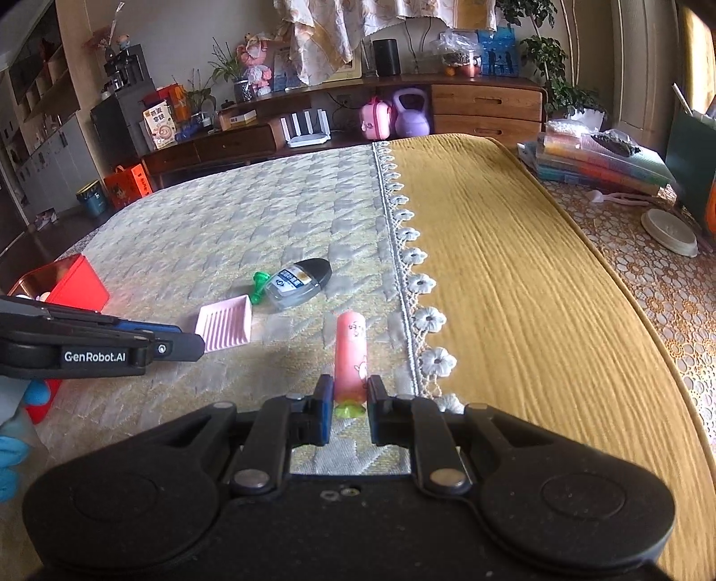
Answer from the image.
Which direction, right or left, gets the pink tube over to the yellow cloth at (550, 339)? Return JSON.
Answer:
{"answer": "right"}
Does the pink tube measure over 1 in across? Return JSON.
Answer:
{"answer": false}
